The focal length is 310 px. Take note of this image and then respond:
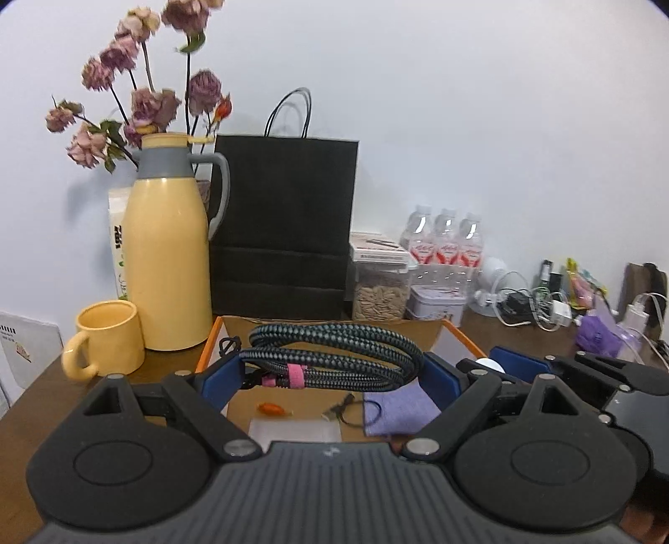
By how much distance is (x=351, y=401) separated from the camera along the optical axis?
354mm

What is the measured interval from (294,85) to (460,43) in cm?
40.5

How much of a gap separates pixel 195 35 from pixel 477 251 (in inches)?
26.19

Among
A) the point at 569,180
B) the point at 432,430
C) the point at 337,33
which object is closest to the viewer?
the point at 432,430

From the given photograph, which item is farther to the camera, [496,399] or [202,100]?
[202,100]

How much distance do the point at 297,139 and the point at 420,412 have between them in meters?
0.45

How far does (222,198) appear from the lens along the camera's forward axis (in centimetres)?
40.7

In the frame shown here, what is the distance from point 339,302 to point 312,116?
1.222 feet

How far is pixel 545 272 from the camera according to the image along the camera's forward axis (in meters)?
0.69

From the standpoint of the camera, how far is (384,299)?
0.56 m

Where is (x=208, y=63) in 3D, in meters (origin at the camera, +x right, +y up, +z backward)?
(-0.261, 0.454, -0.506)

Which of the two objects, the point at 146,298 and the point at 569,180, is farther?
the point at 569,180

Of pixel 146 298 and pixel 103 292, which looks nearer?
pixel 146 298

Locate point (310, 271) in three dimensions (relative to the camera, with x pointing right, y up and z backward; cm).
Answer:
(-3.9, 1.4, -54.9)

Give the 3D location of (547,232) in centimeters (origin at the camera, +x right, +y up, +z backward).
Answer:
(57.6, 12.6, -68.9)

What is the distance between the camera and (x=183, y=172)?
1.250 feet

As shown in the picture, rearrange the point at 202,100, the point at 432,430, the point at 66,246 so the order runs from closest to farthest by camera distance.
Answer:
the point at 432,430
the point at 202,100
the point at 66,246

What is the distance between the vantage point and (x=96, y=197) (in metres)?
0.56

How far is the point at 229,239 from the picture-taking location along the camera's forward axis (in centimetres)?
53.0

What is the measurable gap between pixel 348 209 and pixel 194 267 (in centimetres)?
26.6

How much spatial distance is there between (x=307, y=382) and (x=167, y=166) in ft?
1.23

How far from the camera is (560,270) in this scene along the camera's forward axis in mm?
719

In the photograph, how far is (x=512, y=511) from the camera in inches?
1.39
